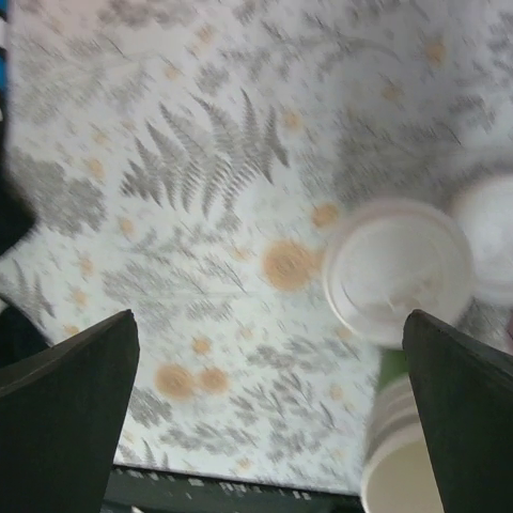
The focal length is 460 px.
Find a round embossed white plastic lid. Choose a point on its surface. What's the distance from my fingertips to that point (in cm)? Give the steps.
Where the fingertips would meet: pixel (270, 318), depth ~ 14.9 cm
Round embossed white plastic lid: pixel (399, 259), depth ~ 26.7 cm
Forward = object depth - fingertip depth = 26.7 - 14.9 = 11.8 cm
Right of the fingertips ~ 7.4 cm
Down from the fingertips ~ -2.0 cm
Distance = sqrt(forward**2 + right**2 + down**2) = sqrt(11.8**2 + 7.4**2 + (-2.0)**2) = 14.1 cm
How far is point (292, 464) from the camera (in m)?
0.464
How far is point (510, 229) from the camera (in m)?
0.325
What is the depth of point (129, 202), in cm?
41.9
